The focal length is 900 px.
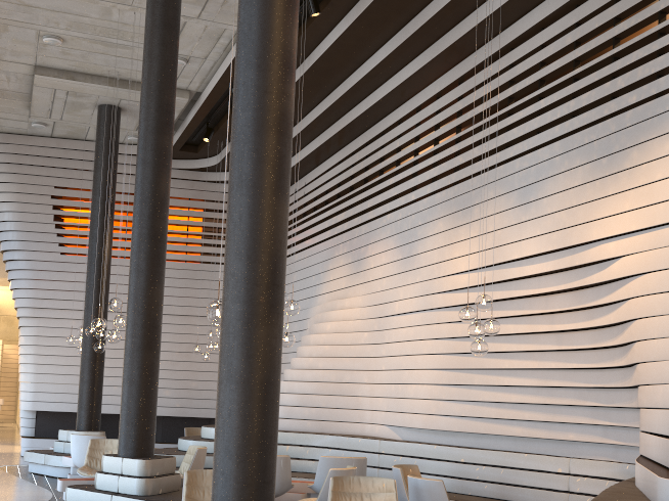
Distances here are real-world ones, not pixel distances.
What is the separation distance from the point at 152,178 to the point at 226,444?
5.02 m

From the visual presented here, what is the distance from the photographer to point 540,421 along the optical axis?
963 centimetres

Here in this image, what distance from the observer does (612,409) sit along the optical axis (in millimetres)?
8558

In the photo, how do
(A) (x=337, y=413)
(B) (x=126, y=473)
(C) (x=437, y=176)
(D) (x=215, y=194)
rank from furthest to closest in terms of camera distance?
(D) (x=215, y=194), (A) (x=337, y=413), (C) (x=437, y=176), (B) (x=126, y=473)

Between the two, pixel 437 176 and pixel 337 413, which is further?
pixel 337 413

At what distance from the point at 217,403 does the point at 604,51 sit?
7903mm

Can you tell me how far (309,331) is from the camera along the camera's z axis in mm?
14443

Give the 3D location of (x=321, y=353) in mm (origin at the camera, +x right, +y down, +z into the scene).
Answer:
(-185, 1494, 13015)

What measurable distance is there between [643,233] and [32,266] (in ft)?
42.9

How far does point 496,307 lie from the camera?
9637mm

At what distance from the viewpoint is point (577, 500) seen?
8910mm

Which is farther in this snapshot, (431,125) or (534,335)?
(431,125)

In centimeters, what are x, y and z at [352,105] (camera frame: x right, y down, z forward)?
(26, -206, 1313)

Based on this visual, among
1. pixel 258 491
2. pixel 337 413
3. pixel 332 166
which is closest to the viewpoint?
pixel 258 491

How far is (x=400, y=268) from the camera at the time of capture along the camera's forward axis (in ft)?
38.5

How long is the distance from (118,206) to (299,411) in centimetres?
703

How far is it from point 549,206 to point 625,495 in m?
3.83

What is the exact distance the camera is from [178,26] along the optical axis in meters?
10.0

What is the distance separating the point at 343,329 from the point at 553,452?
4359 mm

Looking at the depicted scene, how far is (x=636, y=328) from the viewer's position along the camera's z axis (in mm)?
7297

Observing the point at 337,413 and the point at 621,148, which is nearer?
the point at 621,148

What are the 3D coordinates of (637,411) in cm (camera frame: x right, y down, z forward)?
(275, 146, 806)

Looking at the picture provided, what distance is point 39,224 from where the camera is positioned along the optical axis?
17.4 meters
